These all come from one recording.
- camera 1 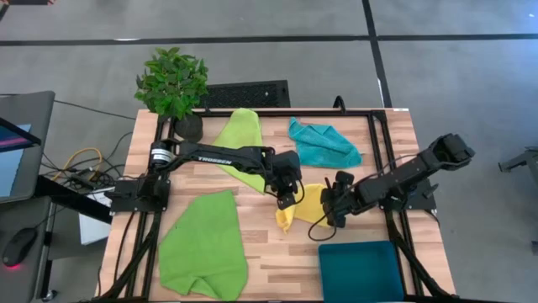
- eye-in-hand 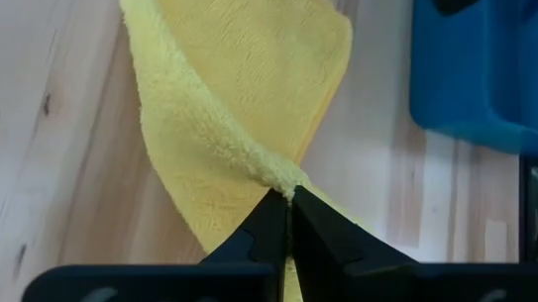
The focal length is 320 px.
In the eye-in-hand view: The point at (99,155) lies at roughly 0.168 meters from the camera.
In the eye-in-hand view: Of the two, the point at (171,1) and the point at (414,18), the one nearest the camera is the point at (171,1).
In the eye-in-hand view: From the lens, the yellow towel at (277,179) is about 0.104 meters away.
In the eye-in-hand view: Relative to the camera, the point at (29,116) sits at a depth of 0.155 meters.
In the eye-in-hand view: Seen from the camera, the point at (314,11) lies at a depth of 0.235 meters.
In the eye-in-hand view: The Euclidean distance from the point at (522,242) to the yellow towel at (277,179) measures 0.353 meters.
